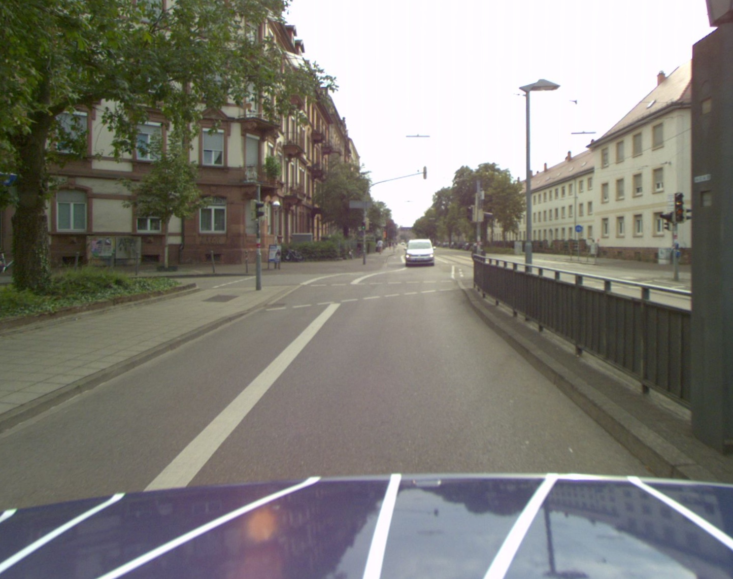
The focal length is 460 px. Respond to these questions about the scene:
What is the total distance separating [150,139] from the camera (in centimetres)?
2433

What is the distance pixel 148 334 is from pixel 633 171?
3550 centimetres

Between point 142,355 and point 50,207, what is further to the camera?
point 50,207

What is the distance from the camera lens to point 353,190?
40.2 meters

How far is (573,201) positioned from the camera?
59.5 meters

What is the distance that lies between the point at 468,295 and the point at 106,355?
29.1 ft

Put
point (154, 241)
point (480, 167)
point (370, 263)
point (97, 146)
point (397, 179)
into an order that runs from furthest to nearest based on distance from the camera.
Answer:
point (480, 167) > point (370, 263) > point (397, 179) > point (154, 241) > point (97, 146)

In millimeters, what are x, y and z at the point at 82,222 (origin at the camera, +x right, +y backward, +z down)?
(-13693, -23239, -3354)

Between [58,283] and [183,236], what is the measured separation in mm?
15026

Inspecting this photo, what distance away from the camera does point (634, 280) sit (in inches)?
700

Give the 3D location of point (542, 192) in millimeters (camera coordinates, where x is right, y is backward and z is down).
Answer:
(28779, -72239, -15885)

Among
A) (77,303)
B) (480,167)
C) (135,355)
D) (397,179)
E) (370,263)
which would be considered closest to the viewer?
(135,355)

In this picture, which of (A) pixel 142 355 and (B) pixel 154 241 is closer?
(A) pixel 142 355

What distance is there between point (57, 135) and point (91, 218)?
49.8 feet

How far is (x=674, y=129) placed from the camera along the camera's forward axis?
27548 millimetres

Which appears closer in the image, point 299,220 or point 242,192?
point 242,192

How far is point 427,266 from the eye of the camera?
29669 mm

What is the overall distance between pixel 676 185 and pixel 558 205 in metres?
39.1

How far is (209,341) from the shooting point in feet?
28.1

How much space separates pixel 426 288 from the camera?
51.2 ft

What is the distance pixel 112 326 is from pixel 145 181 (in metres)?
12.7

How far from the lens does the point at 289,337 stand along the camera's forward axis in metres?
8.49

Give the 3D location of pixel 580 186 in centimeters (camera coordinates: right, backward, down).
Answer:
(2795, -5727, -1336)
